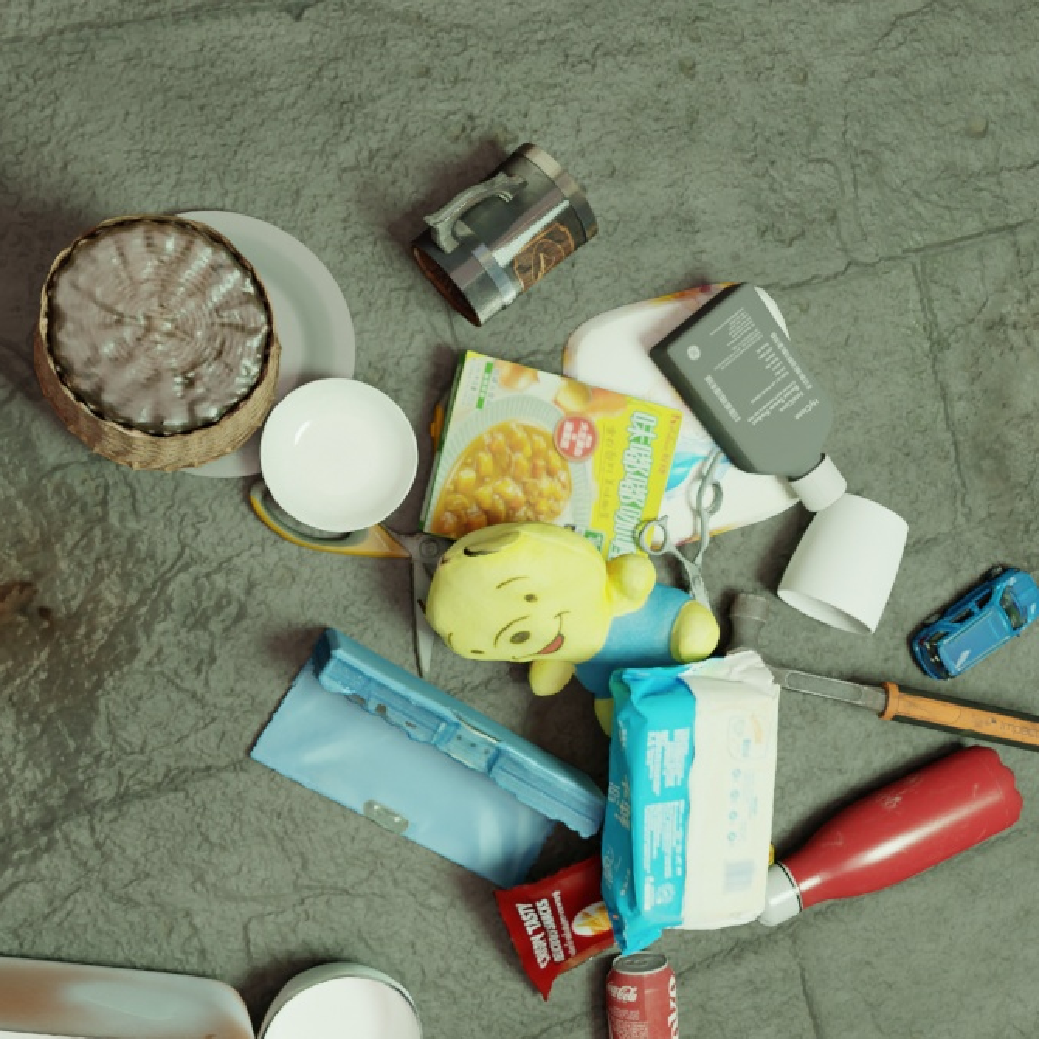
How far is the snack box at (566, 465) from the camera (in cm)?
102.8
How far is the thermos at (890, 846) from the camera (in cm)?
114.1
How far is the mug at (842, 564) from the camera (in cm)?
111.8
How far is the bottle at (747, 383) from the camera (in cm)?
106.8
